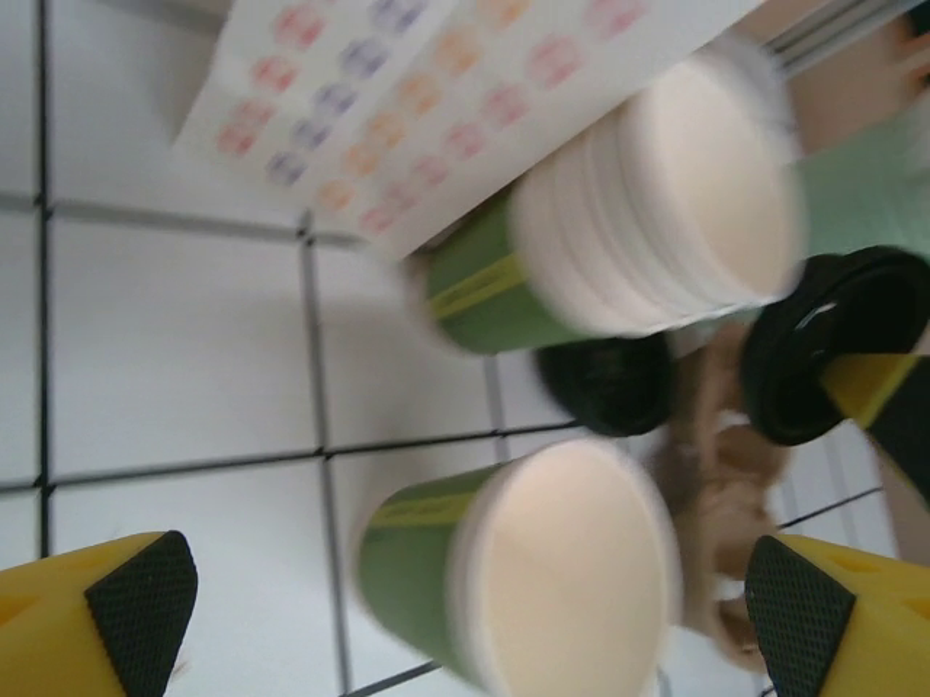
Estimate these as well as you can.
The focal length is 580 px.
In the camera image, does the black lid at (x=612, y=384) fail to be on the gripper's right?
no
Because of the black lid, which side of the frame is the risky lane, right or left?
right
